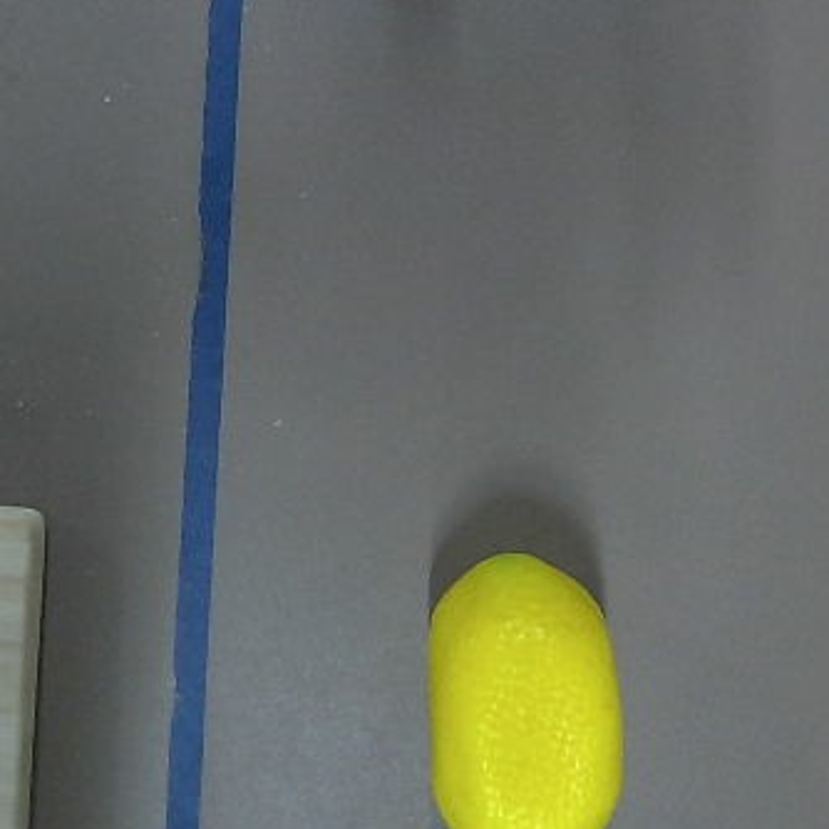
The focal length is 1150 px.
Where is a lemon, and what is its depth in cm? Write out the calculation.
Location: (529, 728)
Edges: (433, 714), (621, 714)
Size in the image = 621 − 433 = 188 px
Actual size ≈ 5.1 cm
Distance from the camera = focal length × actual size ÷ size in the image = 1150 × 5.1 ÷ 188 = 31.2 cm
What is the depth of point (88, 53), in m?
0.348
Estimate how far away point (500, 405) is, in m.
0.347
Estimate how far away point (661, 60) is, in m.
0.349
